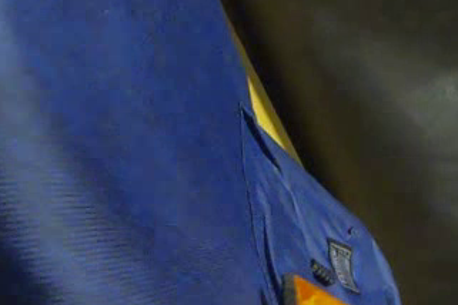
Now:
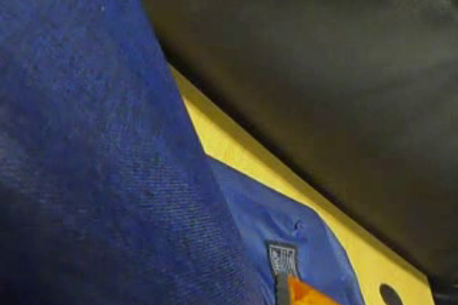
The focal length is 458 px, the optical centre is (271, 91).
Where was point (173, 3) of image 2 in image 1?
[298, 16]
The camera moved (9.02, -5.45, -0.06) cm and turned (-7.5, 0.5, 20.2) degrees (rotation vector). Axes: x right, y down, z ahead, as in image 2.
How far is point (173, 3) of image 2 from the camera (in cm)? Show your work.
Match in image 1: (298, 16)
Lens distortion: too large to triangulate
Depth ≈ 50.0 cm
